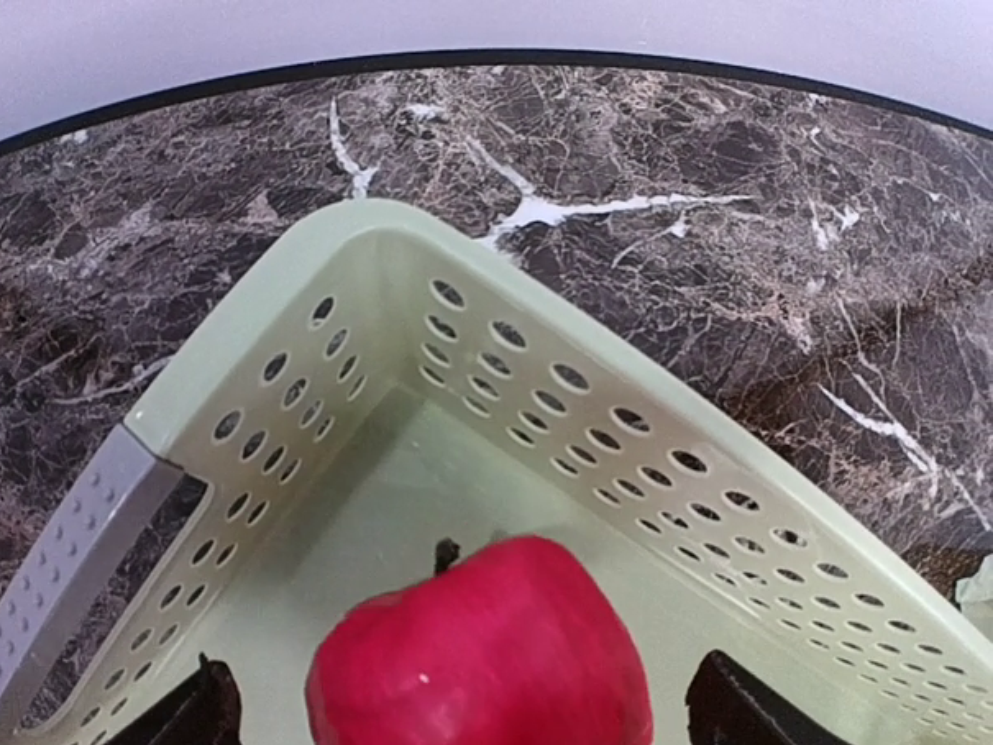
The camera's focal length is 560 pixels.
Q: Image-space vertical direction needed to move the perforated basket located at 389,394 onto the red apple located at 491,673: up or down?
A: Down
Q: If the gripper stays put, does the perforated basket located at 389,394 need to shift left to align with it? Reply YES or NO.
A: NO
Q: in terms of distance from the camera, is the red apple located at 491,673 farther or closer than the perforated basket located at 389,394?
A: Closer
